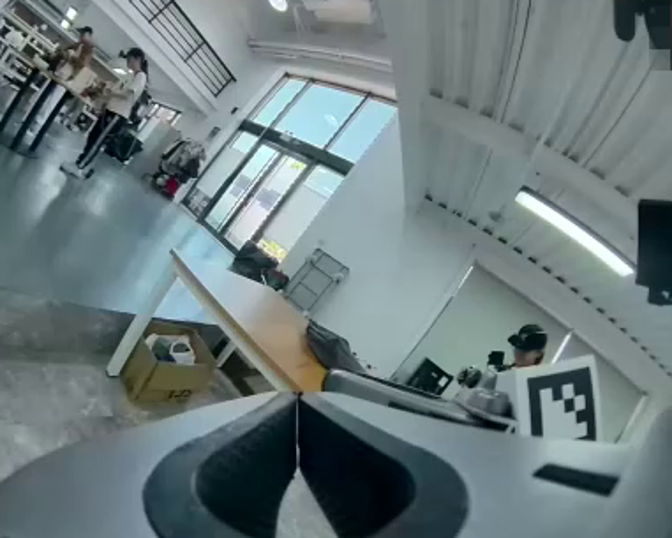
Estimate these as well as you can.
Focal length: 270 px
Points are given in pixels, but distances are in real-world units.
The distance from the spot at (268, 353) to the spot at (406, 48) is 7.2 ft.
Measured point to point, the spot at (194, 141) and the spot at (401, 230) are 15.8 ft apart.
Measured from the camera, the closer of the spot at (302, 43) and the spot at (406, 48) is the spot at (406, 48).
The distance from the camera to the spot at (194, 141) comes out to 16.7 ft.
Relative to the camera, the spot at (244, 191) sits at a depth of 16.5 ft.
